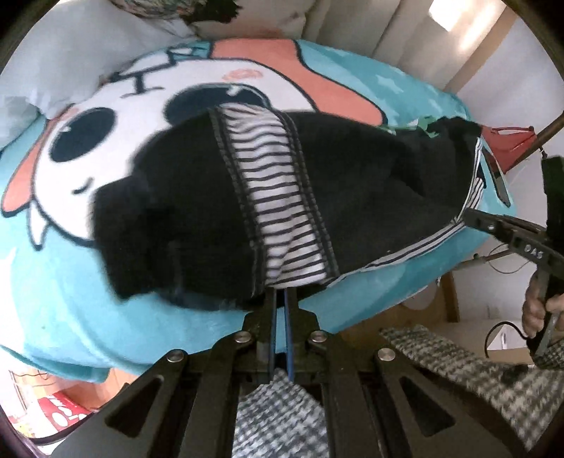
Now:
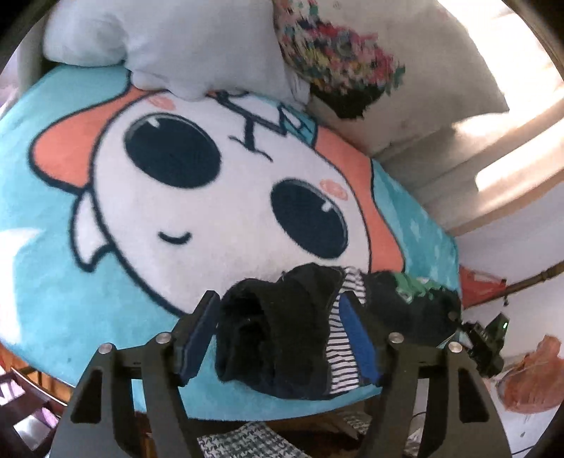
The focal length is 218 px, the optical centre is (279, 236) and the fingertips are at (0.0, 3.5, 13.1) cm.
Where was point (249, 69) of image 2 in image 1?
[117, 46]
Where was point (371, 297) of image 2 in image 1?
[297, 130]
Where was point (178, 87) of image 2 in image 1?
[77, 96]
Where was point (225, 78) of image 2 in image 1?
[105, 64]
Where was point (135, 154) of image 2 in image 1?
[56, 156]
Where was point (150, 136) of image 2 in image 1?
[64, 139]
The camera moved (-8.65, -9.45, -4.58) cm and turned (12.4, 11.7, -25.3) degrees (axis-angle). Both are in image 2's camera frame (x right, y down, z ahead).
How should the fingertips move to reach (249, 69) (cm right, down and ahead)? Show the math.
Match in image 1: (117, 46)
Lens distortion: too large to triangulate
Estimated depth ≈ 21.3 cm
Right of the camera ≈ -3.9 cm
Down from the camera ≈ -21.1 cm
Offset = (right, down, depth) − fingertips = (-3.9, -21.1, 21.3) − (0.0, 3.5, 13.1) = (-3.9, -24.6, 8.2) cm
Would closing now pinch that exact spot? no
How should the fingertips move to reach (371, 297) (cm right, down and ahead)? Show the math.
Match in image 1: (297, 130)
Lens distortion: too large to triangulate
Estimated depth ≈ 19.6 cm
Right of the camera ≈ 9.0 cm
Down from the camera ≈ 6.1 cm
Offset = (right, down, depth) − fingertips = (9.0, 6.1, 19.6) − (0.0, 3.5, 13.1) = (9.0, 2.6, 6.5) cm
Would closing now pinch that exact spot? no
